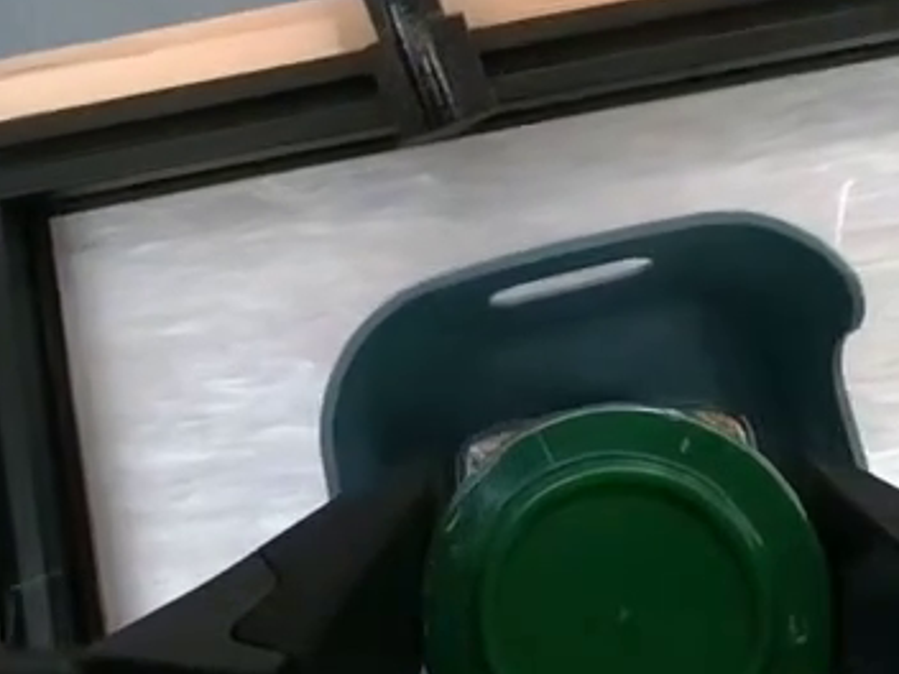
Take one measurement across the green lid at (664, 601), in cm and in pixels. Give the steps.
Physical span ≈ 4.1 cm
Endpoints: (425, 601), (828, 601)
Span in the image = 828 - 425 = 403 px
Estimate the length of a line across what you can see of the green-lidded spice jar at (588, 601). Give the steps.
Physical span ≈ 4.1 cm
Endpoints: (422, 601), (831, 601)
Span in the image = 831 - 422 = 409 px
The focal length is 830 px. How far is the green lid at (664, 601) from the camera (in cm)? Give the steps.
Depth = focal length · physical span / span in the image = 830 · 4.1 / 403 = 8.4 cm
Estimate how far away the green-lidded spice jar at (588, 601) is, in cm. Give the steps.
Depth = focal length · physical span / span in the image = 830 · 4.1 / 409 = 8.3 cm
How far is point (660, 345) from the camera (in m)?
0.206
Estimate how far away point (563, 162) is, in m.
0.216
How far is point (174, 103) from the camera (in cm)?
20.3
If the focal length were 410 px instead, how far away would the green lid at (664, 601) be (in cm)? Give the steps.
Depth = focal length · physical span / span in the image = 410 · 4.1 / 403 = 4.2 cm
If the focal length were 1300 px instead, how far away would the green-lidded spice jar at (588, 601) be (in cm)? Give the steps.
Depth = focal length · physical span / span in the image = 1300 · 4.1 / 409 = 13.0 cm
